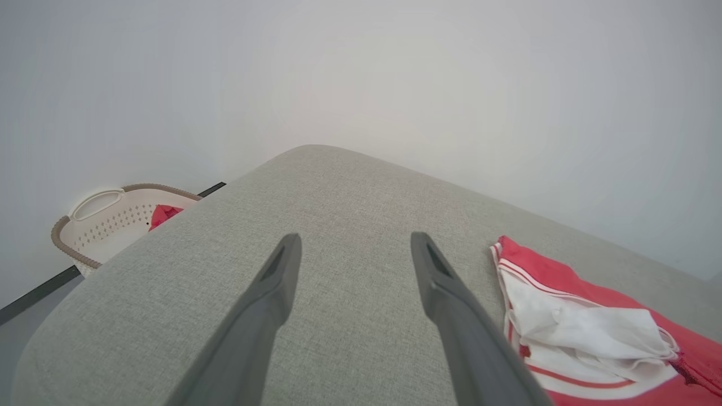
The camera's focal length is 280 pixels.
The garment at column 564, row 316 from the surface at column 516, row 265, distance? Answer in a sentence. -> It comes to 2.6 inches.
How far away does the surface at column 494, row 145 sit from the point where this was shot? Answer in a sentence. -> The surface at column 494, row 145 sits about 24.5 inches away.
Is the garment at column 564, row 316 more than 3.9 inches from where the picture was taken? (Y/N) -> Y
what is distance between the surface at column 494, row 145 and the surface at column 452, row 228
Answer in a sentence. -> It comes to 14.4 inches.
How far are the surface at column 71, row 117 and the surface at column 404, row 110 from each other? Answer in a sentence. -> My estimate is 25.8 inches.
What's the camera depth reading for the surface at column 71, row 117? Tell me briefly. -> About 18.5 inches.
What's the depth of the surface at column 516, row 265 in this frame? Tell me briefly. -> About 11.4 inches.
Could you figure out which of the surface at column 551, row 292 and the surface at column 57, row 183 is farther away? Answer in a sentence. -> The surface at column 57, row 183 lies farther out.
